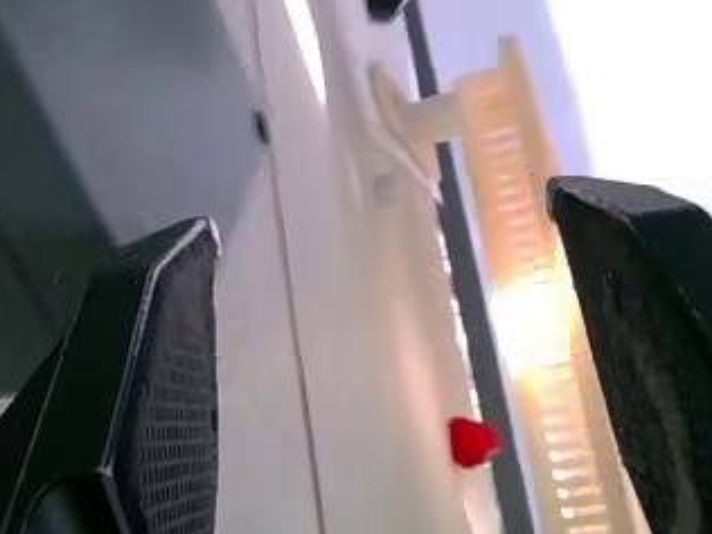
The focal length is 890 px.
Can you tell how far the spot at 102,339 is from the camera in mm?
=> 74 mm, roughly.
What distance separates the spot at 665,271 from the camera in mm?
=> 74 mm or so.
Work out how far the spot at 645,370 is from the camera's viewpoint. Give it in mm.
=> 81 mm, roughly.
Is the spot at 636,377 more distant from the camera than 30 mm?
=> Yes.
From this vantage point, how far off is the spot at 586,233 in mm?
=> 93 mm.
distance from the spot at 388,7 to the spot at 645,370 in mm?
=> The distance is about 119 mm.
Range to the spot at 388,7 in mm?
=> Roughly 180 mm.
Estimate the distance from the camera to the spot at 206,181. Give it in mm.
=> Looks like 147 mm.
